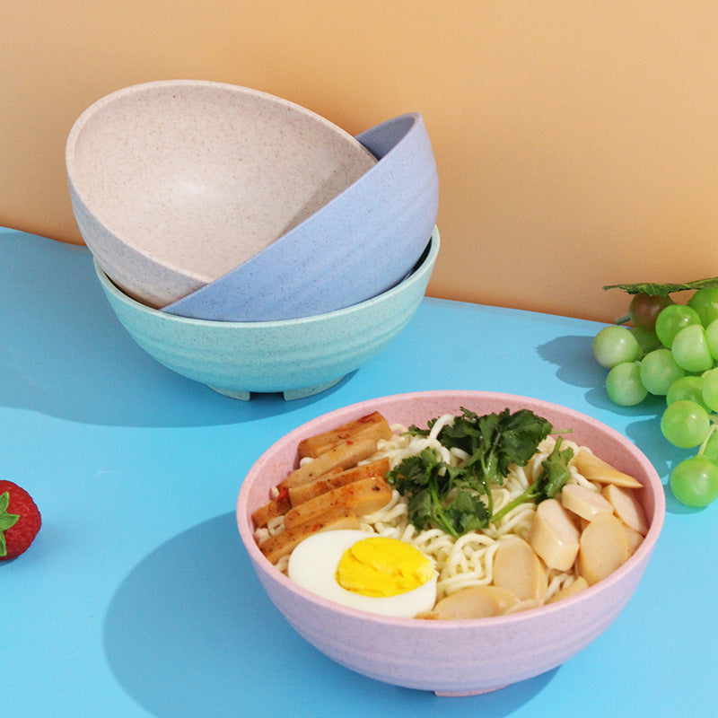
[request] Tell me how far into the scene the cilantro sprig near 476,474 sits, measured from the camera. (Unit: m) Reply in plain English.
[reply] The camera sees the cilantro sprig near 476,474 at a depth of 0.508m.
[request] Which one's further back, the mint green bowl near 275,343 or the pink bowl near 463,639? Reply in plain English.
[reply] Checking the mint green bowl near 275,343 against the pink bowl near 463,639, the farther from the camera turns out to be the mint green bowl.
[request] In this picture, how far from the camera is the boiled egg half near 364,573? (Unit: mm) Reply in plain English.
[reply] The boiled egg half near 364,573 is at a depth of 474mm.
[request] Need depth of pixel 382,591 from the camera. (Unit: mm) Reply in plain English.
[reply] Pixel 382,591 has a depth from the camera of 468mm.
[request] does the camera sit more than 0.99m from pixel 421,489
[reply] No.
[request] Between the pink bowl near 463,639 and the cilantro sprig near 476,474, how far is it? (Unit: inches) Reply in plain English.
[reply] distance from the cilantro sprig near 476,474 to the pink bowl near 463,639 is roughly 3.6in
